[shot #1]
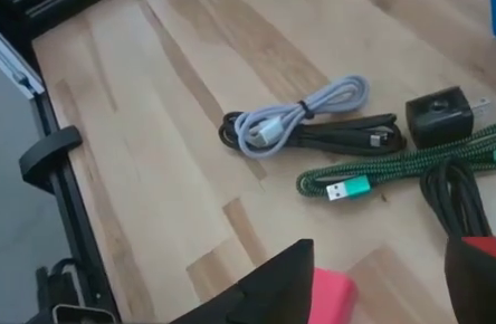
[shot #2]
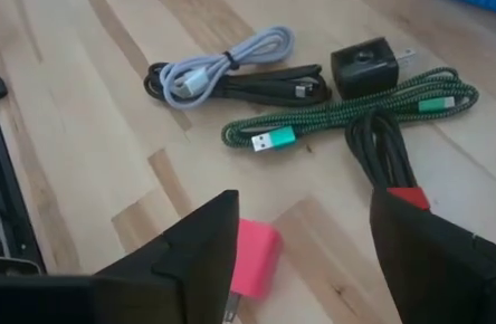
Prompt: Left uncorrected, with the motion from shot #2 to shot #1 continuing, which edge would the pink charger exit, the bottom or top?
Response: bottom

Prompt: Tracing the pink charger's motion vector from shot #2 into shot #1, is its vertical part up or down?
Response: down

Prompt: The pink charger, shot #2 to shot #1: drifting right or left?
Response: right

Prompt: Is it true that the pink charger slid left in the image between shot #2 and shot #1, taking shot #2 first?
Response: no

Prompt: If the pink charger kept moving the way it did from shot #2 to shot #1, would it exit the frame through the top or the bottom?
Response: the bottom

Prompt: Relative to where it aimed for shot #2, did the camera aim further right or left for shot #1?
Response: left

